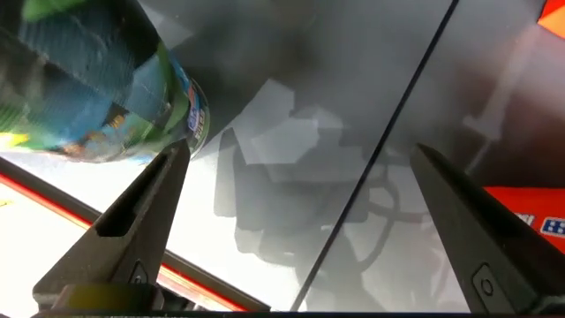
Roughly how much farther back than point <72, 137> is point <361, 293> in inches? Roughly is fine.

4 inches

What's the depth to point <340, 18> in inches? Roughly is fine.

8 inches

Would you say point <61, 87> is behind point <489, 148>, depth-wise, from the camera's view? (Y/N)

N

